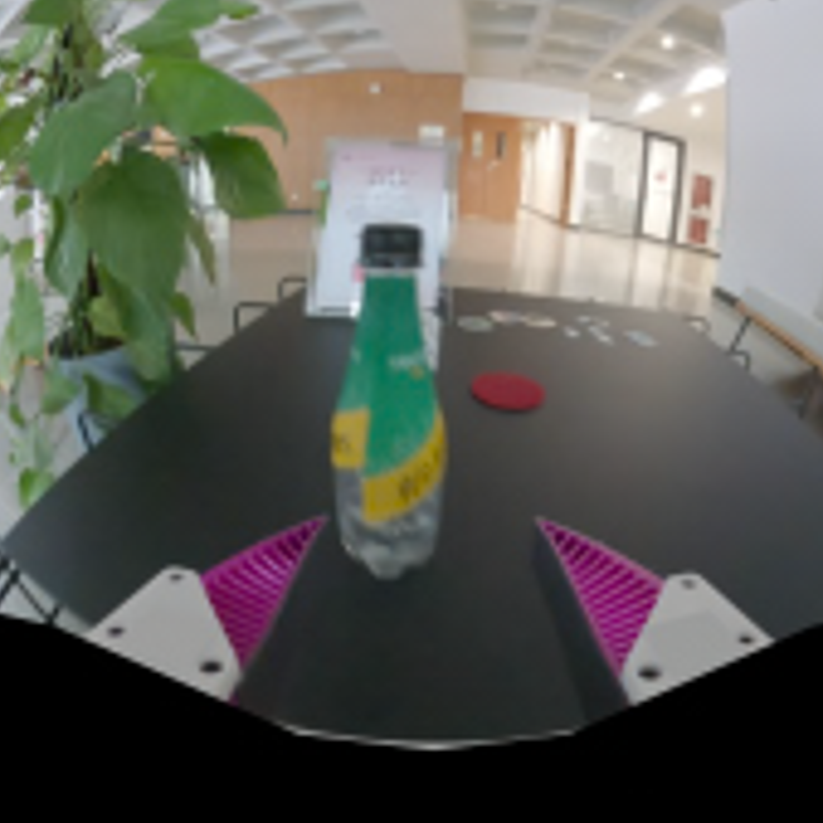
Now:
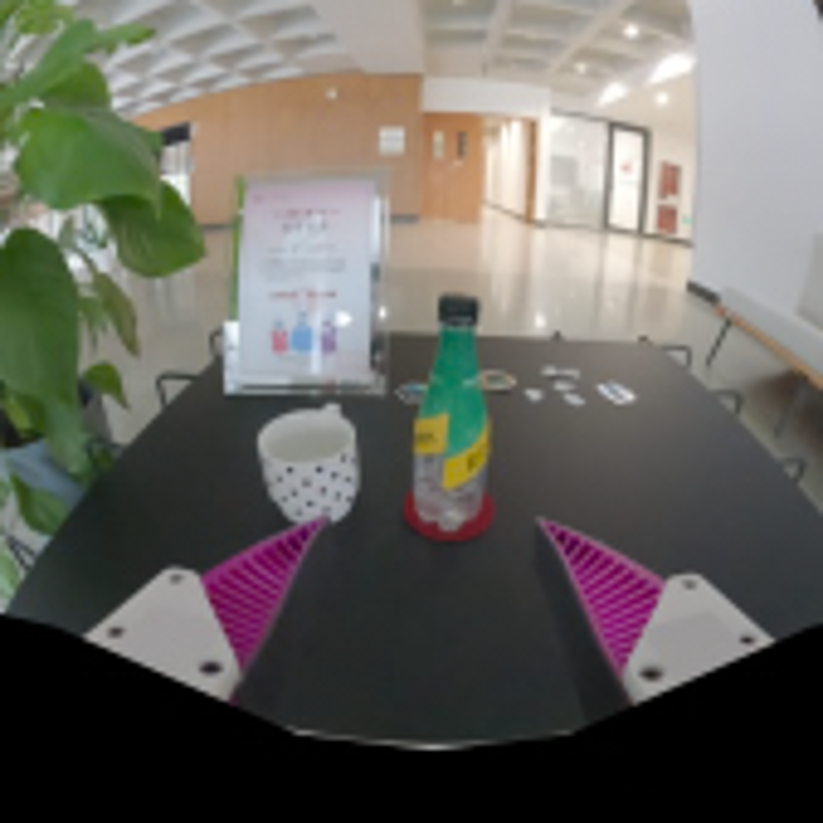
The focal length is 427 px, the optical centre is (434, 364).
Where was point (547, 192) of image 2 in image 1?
[582, 197]
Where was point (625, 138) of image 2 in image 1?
[660, 148]
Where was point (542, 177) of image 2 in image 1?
[578, 182]
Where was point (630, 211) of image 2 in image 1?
[663, 220]
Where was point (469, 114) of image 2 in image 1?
[509, 116]
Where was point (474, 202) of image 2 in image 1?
[511, 203]
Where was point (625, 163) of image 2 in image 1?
[659, 172]
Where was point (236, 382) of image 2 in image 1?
[317, 305]
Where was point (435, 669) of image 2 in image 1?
[507, 486]
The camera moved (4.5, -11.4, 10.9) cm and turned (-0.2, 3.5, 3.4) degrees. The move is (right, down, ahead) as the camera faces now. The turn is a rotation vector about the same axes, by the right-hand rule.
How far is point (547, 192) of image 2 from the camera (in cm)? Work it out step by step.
Match in image 1: (582, 197)
Lens distortion: too large to triangulate
Depth ≈ 605.7 cm
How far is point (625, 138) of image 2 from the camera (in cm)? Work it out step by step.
Match in image 1: (660, 148)
Lens distortion: too large to triangulate
Depth ≈ 553.9 cm
